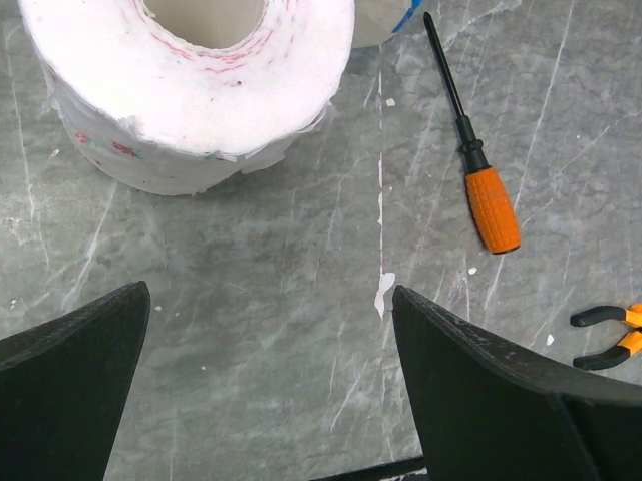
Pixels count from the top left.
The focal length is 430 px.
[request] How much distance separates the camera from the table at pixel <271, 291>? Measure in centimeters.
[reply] Roughly 26.9 cm.
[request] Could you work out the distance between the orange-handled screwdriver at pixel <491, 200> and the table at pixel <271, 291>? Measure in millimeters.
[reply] 175 mm
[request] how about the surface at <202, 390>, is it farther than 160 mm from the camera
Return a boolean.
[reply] True
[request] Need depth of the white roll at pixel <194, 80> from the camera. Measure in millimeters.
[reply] About 135 mm from the camera.
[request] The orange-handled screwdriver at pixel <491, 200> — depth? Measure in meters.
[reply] It's roughly 0.326 m from the lens.
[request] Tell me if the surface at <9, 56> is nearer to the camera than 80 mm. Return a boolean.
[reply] False
